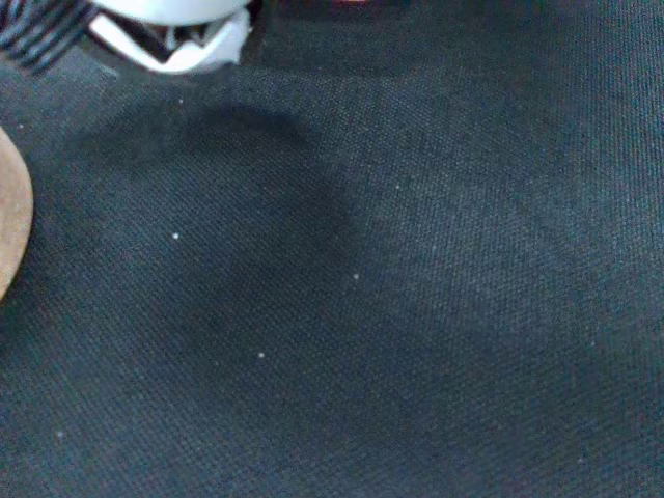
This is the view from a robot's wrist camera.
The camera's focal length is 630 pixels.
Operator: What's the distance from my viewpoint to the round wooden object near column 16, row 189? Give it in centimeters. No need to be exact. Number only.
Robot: 11
